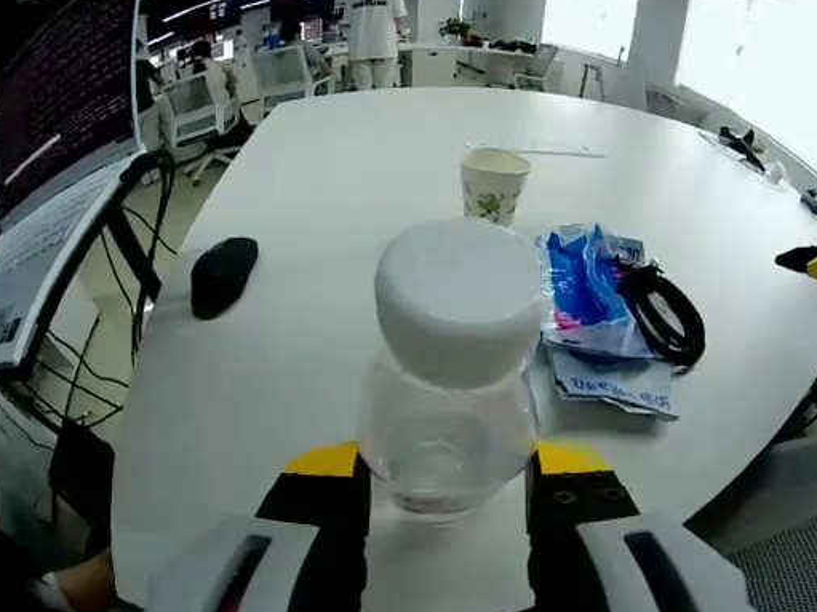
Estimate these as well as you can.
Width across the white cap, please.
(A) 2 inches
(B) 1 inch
(B) 1 inch
